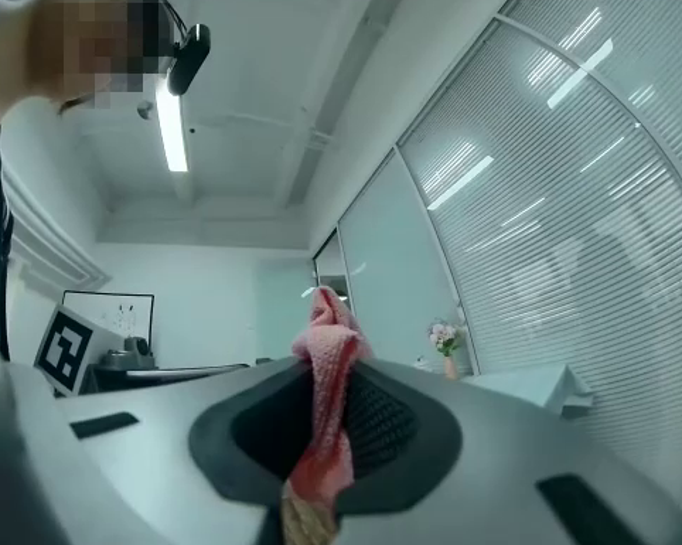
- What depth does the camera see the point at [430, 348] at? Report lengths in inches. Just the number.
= 48.6
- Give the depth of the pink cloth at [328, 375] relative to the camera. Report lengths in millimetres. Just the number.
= 92
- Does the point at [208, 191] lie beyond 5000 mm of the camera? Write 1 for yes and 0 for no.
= 0
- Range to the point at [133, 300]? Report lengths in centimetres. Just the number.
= 166.7
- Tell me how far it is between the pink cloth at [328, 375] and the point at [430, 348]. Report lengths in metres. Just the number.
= 1.337
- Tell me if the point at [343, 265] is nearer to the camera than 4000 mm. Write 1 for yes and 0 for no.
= 1
